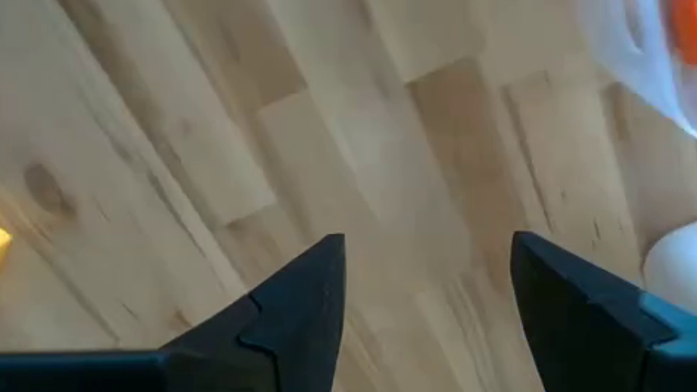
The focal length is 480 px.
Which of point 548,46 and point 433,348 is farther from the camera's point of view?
point 433,348

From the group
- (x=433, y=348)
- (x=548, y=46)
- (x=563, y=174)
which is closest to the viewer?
(x=548, y=46)

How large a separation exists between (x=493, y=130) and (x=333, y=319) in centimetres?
18.0

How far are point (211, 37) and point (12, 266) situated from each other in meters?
0.18

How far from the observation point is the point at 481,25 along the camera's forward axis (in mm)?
221

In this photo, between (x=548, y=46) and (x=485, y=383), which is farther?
(x=485, y=383)

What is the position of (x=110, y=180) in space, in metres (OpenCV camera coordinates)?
(-0.127, -0.009, 0.262)

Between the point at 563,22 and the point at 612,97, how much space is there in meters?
0.05

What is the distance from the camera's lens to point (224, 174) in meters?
0.26

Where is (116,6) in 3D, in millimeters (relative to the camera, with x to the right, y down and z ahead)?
(-109, -89, 225)

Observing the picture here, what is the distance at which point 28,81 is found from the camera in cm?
24.2

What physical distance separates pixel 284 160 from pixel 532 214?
0.467 feet

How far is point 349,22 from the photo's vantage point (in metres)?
0.22

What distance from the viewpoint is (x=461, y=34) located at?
0.22m

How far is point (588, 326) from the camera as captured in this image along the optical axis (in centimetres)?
7.0

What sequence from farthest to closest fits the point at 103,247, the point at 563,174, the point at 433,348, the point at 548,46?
1. the point at 433,348
2. the point at 103,247
3. the point at 563,174
4. the point at 548,46

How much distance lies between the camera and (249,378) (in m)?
0.05

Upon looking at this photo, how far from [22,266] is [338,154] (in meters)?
0.20

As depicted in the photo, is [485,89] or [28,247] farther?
[28,247]

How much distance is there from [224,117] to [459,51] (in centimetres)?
12.4

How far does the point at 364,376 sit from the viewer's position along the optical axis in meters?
0.31

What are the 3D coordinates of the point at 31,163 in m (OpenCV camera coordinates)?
(-0.166, -0.018, 0.260)

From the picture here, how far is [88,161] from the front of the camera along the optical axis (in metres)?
0.26
